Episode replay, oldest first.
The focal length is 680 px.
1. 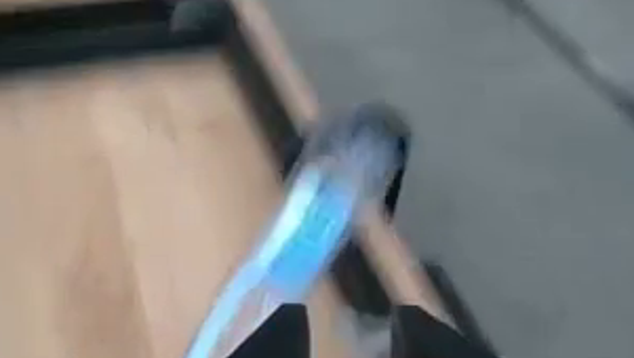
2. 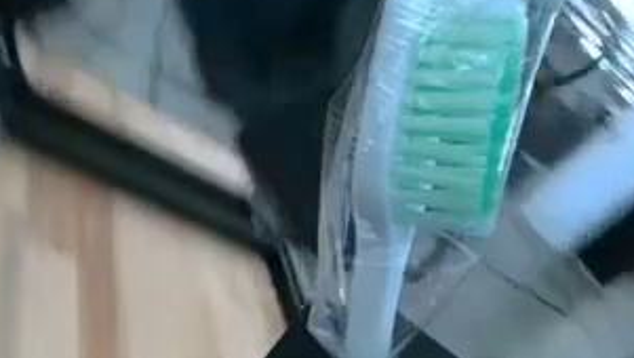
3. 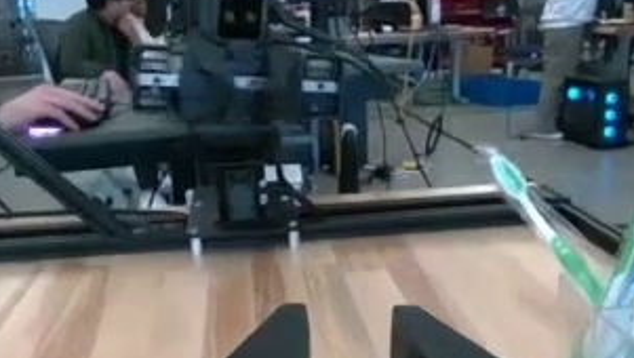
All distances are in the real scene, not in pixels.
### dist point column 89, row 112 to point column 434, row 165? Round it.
Best guess: 3.6 metres.

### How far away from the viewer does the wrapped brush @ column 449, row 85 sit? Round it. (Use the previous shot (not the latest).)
The camera is 0.1 metres from the wrapped brush @ column 449, row 85.

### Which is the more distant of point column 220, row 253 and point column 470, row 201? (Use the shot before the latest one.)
Point column 220, row 253.

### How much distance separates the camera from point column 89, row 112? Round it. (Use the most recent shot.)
Its depth is about 1.2 metres.

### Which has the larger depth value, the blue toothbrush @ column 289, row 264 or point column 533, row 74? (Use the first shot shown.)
Point column 533, row 74 is the more distant one.

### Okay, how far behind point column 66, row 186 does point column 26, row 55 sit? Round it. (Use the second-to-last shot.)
0.1 metres.

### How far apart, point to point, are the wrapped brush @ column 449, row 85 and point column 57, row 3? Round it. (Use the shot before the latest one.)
About 0.5 metres, straight-line.

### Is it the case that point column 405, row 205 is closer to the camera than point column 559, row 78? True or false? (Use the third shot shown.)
True

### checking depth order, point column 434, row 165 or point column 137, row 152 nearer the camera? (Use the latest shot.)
Should be point column 137, row 152.

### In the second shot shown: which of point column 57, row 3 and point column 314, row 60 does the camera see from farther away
Point column 57, row 3 sits farther back.

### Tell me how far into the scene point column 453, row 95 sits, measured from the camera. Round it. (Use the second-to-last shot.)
Estimated at 0.1 metres.

